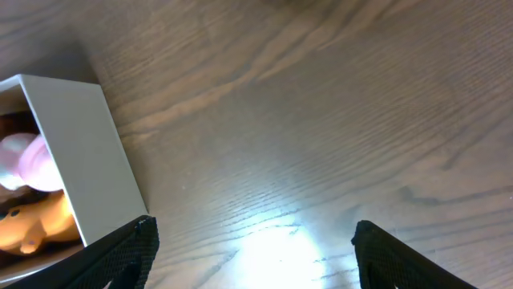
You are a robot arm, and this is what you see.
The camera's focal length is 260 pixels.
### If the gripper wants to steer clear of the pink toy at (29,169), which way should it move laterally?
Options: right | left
right

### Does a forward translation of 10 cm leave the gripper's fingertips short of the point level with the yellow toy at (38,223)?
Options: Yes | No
Yes

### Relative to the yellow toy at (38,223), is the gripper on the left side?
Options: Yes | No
No

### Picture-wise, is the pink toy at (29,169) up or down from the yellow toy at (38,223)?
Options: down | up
up

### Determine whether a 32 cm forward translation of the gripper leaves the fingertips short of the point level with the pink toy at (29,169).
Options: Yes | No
No

